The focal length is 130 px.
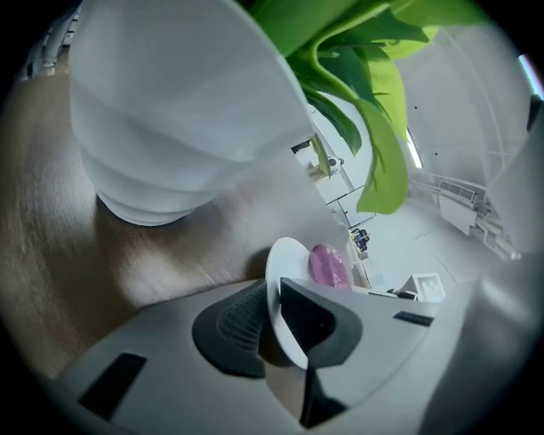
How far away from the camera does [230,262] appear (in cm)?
10.3

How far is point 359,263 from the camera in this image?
1.58 m

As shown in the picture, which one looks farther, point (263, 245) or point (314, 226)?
point (314, 226)

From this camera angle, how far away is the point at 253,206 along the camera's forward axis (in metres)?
0.17

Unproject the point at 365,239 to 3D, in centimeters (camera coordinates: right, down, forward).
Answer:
(164.8, 40.5, 201.8)

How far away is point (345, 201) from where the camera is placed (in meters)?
3.40

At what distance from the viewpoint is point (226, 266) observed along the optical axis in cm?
9.8

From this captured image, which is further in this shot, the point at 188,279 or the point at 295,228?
the point at 295,228

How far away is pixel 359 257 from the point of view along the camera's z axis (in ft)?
5.87

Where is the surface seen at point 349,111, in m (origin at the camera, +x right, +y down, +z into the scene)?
(2.223, -3.073, 2.802)

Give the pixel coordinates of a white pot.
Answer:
(161,128)

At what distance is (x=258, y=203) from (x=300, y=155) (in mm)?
4129

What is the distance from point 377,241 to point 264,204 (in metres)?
3.69

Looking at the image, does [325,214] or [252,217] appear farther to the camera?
[325,214]

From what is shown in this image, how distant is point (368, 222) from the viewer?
3502mm

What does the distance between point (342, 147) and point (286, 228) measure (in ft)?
13.84

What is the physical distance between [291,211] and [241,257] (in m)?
0.17

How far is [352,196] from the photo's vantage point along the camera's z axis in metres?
3.28
